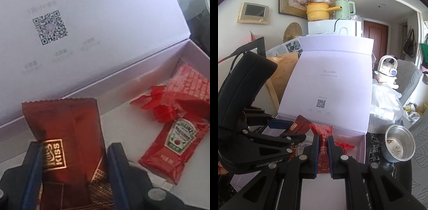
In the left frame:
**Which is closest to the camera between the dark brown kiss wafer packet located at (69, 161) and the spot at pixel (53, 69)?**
The dark brown kiss wafer packet located at (69, 161).

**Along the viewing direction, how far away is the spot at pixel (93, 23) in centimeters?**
15.8 cm.

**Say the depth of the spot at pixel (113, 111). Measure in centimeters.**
21.5 cm.

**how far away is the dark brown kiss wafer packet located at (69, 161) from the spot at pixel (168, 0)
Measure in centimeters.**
14.8 cm.

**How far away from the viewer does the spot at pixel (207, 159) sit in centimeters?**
20.0 cm.

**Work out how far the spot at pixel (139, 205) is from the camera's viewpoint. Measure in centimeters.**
7.9 cm.

